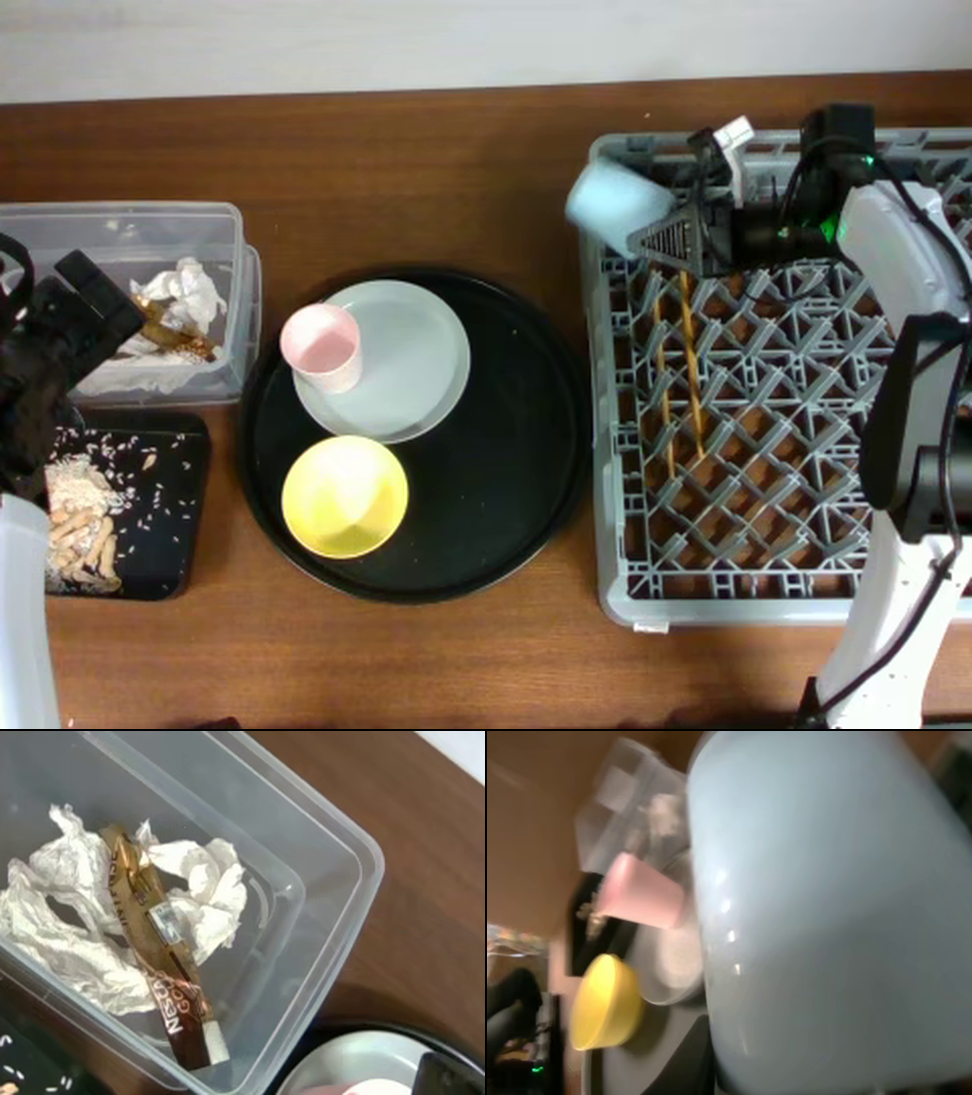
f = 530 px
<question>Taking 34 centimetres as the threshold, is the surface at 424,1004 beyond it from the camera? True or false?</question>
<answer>true</answer>
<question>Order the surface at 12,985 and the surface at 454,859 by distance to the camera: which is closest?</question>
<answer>the surface at 12,985</answer>
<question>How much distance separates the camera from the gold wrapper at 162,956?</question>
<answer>33.3 centimetres</answer>
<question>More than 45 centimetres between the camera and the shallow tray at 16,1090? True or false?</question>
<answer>false</answer>
